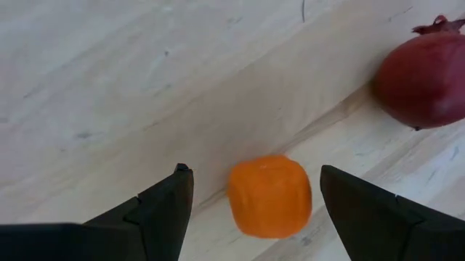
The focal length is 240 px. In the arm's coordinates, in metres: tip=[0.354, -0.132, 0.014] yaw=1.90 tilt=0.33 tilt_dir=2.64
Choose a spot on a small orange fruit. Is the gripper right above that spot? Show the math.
Small orange fruit: at (269, 183)
Going straight down, the gripper lands at: (256, 173)
Offset right in the image ≈ 0.004 m
Offset up in the image ≈ -0.004 m
Image right, in the arm's axes = (cos(yaw), sin(yaw)) = (cos(1.90), sin(1.90)) = (-0.323, 0.946)
Image up, in the arm's axes = (-sin(yaw), cos(yaw)) = (-0.946, -0.323)
Move = offset right * image right + offset up * image up = 0.004 * (-0.323, 0.946) + (-0.004) * (-0.946, -0.323) = (0.002, 0.005) m
Goal = tip + move = (0.354, -0.132) + (0.002, 0.005) = (0.356, -0.127) m
Length of the move = sqrt(0.002^2 + 0.005^2) = 0.005 m
Lined up (within 0.02 m)? 0.005 < 0.02, so yes
